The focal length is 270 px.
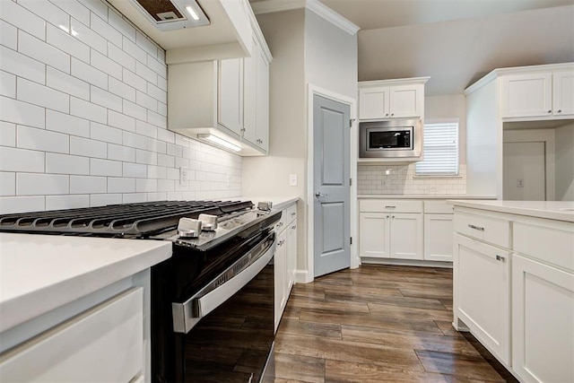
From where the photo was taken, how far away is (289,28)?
281cm

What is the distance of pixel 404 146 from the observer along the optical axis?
355 cm

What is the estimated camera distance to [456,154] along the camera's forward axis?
3992mm

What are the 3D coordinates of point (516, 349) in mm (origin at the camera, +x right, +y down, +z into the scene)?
(1049, 723, 1231)

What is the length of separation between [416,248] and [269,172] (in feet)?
6.79

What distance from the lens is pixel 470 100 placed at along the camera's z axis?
3.89 meters

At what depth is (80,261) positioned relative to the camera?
377 millimetres

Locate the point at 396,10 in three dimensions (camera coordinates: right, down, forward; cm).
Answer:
(120, -197, 293)

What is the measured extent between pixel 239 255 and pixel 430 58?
3954 millimetres

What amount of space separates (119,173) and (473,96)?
14.7 ft

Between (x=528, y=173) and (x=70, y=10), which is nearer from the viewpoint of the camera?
(x=70, y=10)

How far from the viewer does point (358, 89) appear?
3.65 m

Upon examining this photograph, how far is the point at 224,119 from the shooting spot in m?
1.68

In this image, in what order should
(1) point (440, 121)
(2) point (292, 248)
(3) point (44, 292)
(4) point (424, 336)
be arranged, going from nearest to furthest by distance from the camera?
(3) point (44, 292) → (4) point (424, 336) → (2) point (292, 248) → (1) point (440, 121)

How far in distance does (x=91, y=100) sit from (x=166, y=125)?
1.62 ft

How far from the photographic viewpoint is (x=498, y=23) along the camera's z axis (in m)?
3.16

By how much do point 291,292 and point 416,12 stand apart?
325 cm

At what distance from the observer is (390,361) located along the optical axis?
150 cm

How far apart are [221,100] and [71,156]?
0.84 m

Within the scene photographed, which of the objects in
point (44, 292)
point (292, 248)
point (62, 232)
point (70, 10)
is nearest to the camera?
point (44, 292)

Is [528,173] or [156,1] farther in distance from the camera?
[528,173]

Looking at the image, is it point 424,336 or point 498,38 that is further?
point 498,38

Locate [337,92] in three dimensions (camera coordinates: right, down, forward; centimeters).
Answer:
(58, -112, 307)
